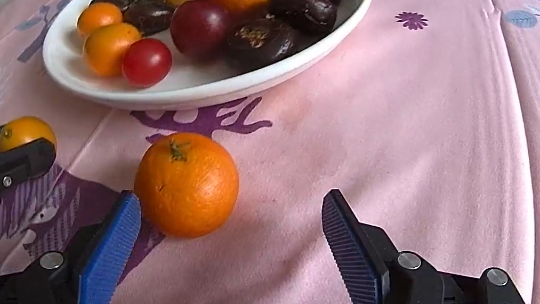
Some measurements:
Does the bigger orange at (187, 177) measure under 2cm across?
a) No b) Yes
a
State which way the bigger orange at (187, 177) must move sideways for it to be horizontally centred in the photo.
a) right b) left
a
